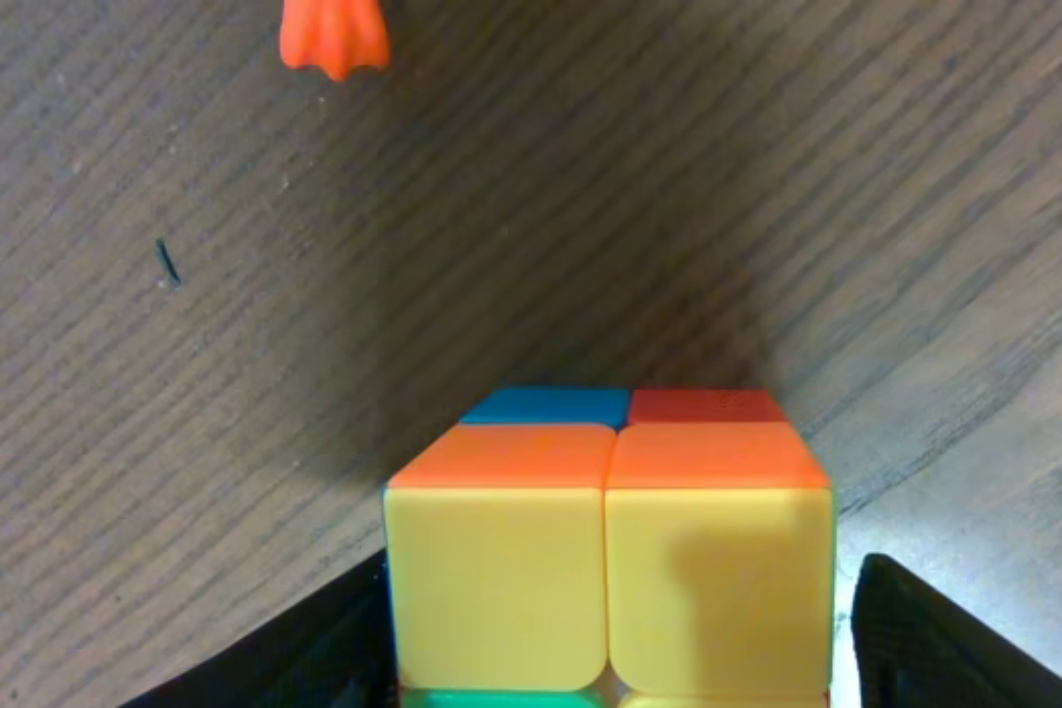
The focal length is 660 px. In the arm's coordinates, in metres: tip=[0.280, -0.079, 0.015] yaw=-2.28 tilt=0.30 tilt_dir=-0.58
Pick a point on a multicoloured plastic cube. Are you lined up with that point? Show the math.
Multicoloured plastic cube: pixel (506, 546)
Going straight down, the gripper lands at: (630, 604)
Error right in the image ≈ -0.013 m
Error up in the image ≈ 0.017 m
Image right, in the arm's axes = (cos(yaw), sin(yaw)) = (cos(-2.28), sin(-2.28)) = (-0.651, -0.759)
Image up, in the arm's axes = (-sin(yaw), cos(yaw)) = (0.759, -0.651)
Move = error right × image right + error up × image up = -0.013 × (-0.651, -0.759) + 0.017 × (0.759, -0.651) = (0.021, -0.001) m
Goal = tip + move = (0.280, -0.079) + (0.021, -0.001) = (0.301, -0.080) m
Length of the move = √(0.021² + (-0.001)²) = 0.021 m
Lined up (within 0.02 m)? 0.021 ≥ 0.02, so no
